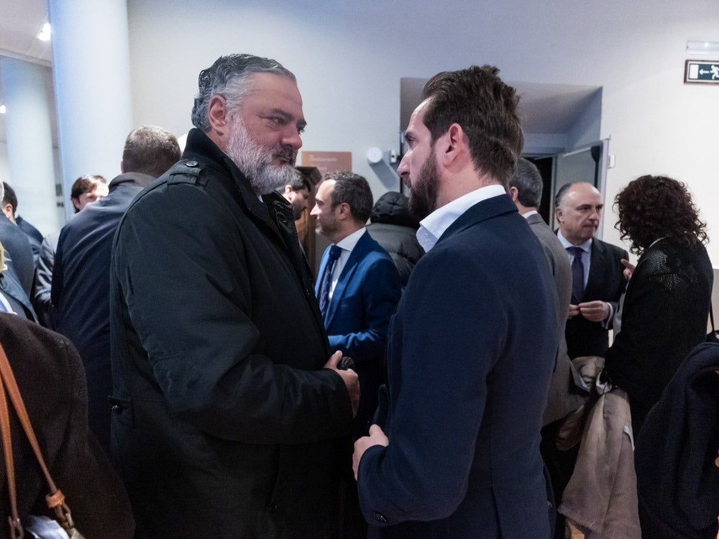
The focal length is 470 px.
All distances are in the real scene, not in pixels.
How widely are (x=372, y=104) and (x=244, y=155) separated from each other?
12.2 feet

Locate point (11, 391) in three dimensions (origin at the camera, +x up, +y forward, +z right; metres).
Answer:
(-0.18, 0.70, -0.51)

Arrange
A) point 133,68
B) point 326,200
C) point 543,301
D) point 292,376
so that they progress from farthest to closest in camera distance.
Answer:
point 133,68, point 326,200, point 292,376, point 543,301

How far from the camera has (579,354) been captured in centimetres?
247

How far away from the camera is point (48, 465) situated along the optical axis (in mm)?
750

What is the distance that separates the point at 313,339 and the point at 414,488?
448 millimetres

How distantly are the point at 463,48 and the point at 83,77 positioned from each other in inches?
133

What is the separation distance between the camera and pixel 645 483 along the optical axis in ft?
3.70

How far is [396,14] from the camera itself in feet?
14.7

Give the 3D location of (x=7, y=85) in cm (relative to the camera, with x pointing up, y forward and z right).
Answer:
(189, 492, -360)

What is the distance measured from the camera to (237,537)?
102 cm

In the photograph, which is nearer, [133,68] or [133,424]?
[133,424]

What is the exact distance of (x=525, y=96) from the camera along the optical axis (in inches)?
197

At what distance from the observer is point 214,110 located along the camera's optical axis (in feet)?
3.76

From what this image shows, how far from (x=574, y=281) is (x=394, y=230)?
1063 mm

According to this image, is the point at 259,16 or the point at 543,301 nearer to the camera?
the point at 543,301

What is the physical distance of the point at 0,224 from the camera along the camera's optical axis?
2.44m

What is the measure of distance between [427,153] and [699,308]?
1.45 m

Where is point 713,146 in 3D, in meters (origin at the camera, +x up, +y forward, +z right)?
(1.27, 4.74, 3.65)

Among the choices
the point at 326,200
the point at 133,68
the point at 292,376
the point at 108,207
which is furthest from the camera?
the point at 133,68

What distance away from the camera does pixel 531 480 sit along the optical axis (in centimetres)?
90

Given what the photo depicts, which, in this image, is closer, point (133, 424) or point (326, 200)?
point (133, 424)

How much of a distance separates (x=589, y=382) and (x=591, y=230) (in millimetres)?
948
